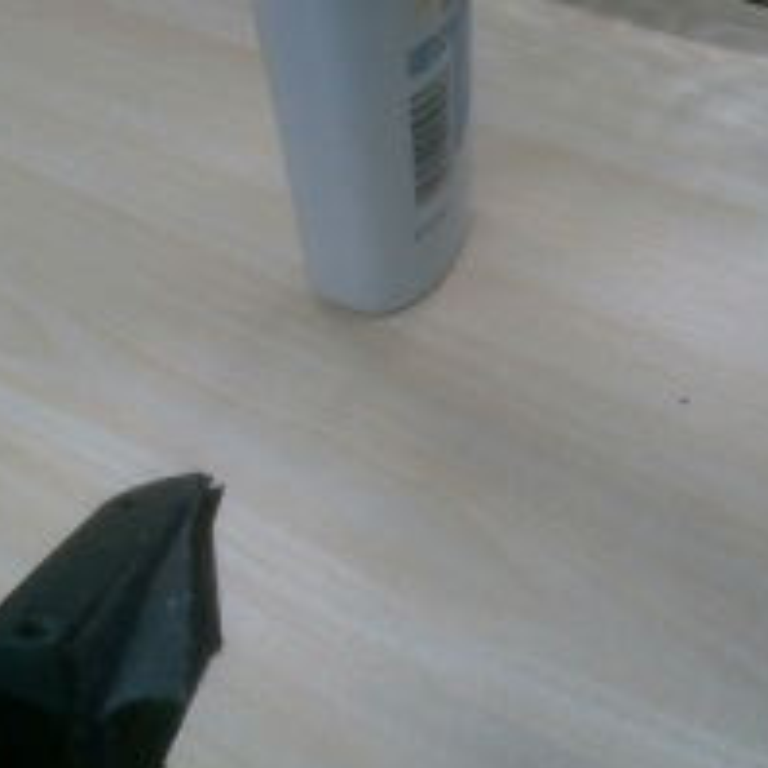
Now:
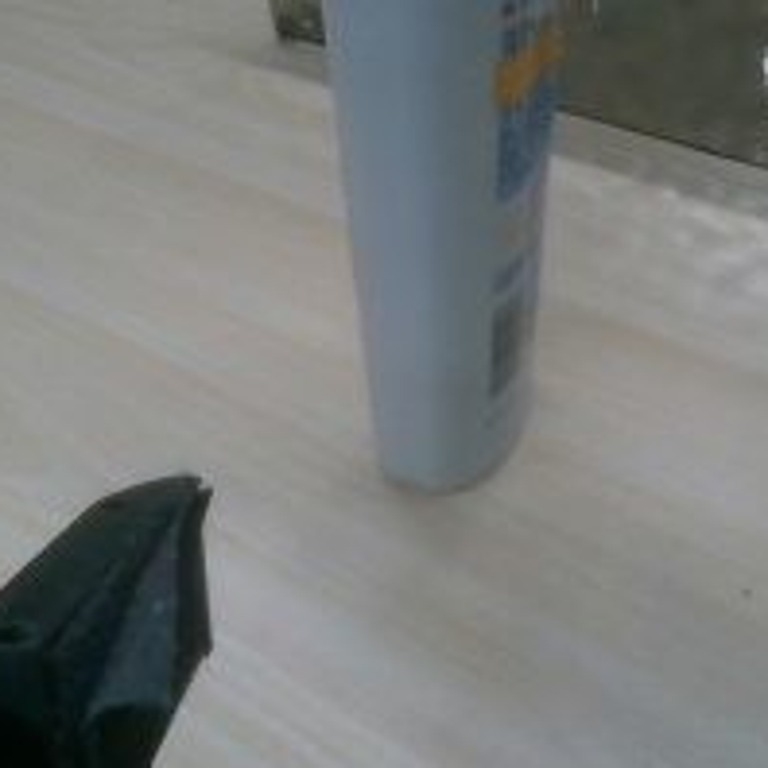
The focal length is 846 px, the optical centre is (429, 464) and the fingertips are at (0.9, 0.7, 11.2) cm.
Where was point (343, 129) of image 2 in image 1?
out of view
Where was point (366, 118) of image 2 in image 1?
out of view
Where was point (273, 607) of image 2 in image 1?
[203, 429]
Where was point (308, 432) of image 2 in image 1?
[238, 262]
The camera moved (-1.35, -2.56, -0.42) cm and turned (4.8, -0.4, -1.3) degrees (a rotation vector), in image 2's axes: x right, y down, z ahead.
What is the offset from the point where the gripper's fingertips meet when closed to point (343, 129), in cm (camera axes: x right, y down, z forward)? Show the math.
Same point in image 1: out of view, so can't triangulate
Estimated depth ≈ 14.4 cm
Right of the camera = (x - centre x) × depth / focal length = (343 - 429) × 14.4 / 846 = -1.5 cm
Down from the camera = (y - centre y) × depth / focal length = (129 - 464) × 14.4 / 846 = -5.7 cm
Offset = (right, down, depth) - fingertips = (-1.5, -5.7, 14.4) - (0.9, 0.7, 11.2) = (-2.4, -6.4, 3.2) cm
Would closing now pinch that exact spot? no
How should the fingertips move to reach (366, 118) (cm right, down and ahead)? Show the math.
Same point in image 1: out of view, so can't triangulate
Estimated depth ≈ 13.8 cm
Right of the camera = (x - centre x) × depth / focal length = (366 - 429) × 13.8 / 846 = -1.0 cm
Down from the camera = (y - centre y) × depth / focal length = (118 - 464) × 13.8 / 846 = -5.6 cm
Offset = (right, down, depth) - fingertips = (-1.0, -5.6, 13.8) - (0.9, 0.7, 11.2) = (-1.9, -6.3, 2.6) cm
Would closing now pinch that exact spot? no
